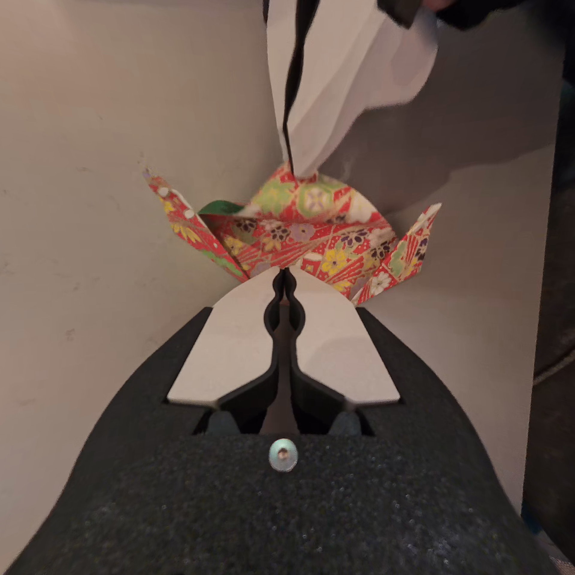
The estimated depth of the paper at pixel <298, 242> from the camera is 0.14 m.
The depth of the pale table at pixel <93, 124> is 0.15 m.
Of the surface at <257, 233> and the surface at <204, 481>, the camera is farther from the surface at <257, 233>.
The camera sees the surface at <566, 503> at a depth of 0.16 m.
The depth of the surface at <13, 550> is 0.14 m.
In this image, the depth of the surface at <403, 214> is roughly 0.15 m.
